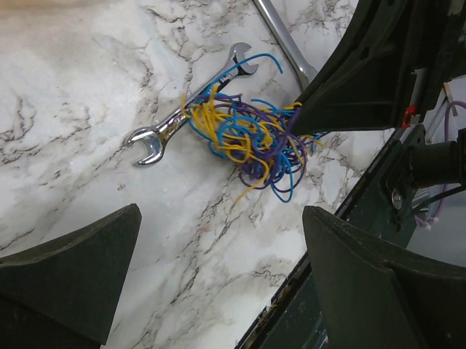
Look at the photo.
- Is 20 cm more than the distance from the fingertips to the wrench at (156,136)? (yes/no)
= Yes.
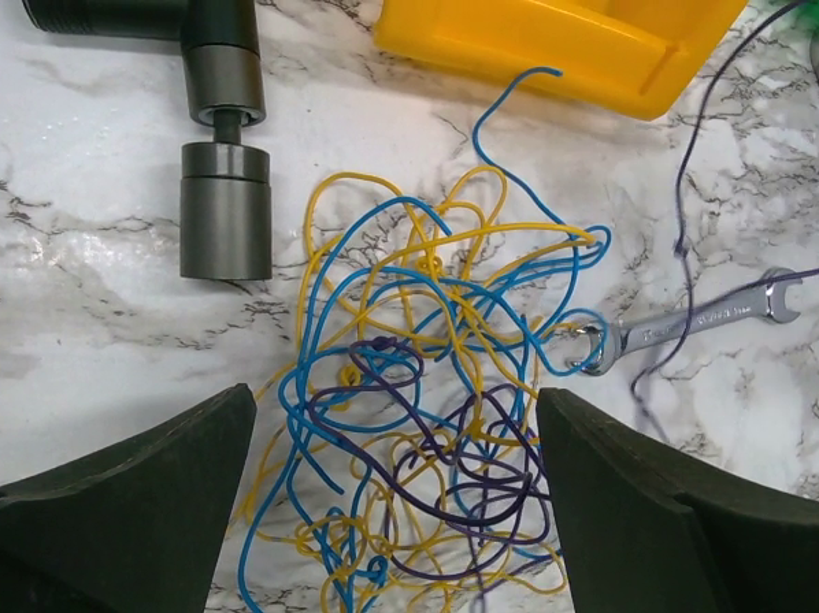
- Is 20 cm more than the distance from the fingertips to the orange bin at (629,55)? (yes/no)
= Yes.
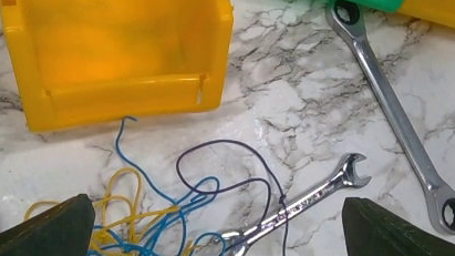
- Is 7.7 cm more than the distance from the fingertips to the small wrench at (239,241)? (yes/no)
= No.
